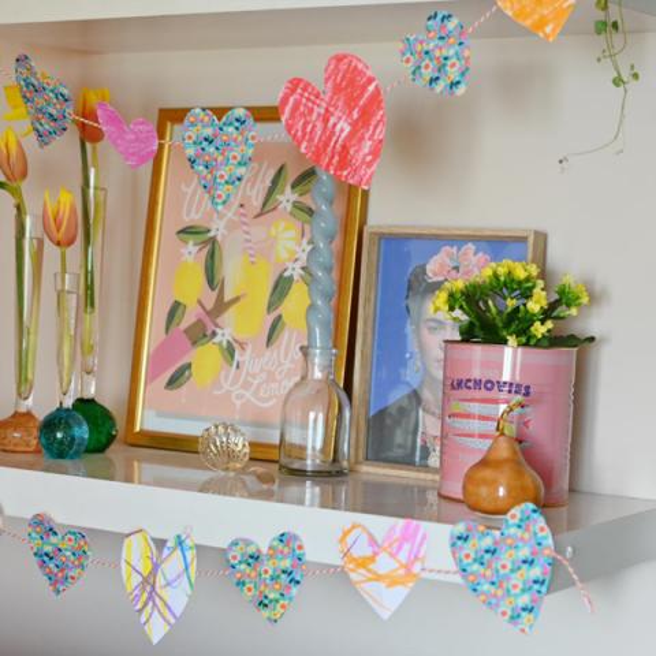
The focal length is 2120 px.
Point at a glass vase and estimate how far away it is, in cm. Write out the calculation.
Position in the image: (92, 323)
Edges: (92, 181), (94, 451)
Size in the image = √((94 − 92)² + (451 − 181)²) = 270 px
Physical size ≈ 26.7 cm
Distance from the camera = focal length × physical size ÷ size in the image = 2120 × 26.7 ÷ 270 = 209.6 cm
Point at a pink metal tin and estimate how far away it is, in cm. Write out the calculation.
Position in the image: (488, 399)
Edges: (444, 353), (569, 466)
Size in the image = √((569 − 444)² + (466 − 353)²) = 169 px
Physical size ≈ 14.4 cm
Distance from the camera = focal length × physical size ÷ size in the image = 2120 × 14.4 ÷ 169 = 180.6 cm
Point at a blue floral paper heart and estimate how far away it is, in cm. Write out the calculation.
Position in the image: (507, 563)
Edges: (506, 515), (528, 632)
Size in the image = √((528 − 506)² + (632 − 515)²) = 119 px
Physical size ≈ 9.3 cm
Distance from the camera = focal length × physical size ÷ size in the image = 2120 × 9.3 ÷ 119 = 165.7 cm
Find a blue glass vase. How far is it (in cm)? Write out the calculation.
Position in the image: (64, 418)
Edges: (63, 458), (67, 274)
Size in the image = √((67 − 63)² + (458 − 274)²) = 184 px
Physical size ≈ 17.5 cm
Distance from the camera = focal length × physical size ÷ size in the image = 2120 × 17.5 ÷ 184 = 201.6 cm
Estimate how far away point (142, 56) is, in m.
2.210
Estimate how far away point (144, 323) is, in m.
2.124
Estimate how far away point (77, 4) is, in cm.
194.1
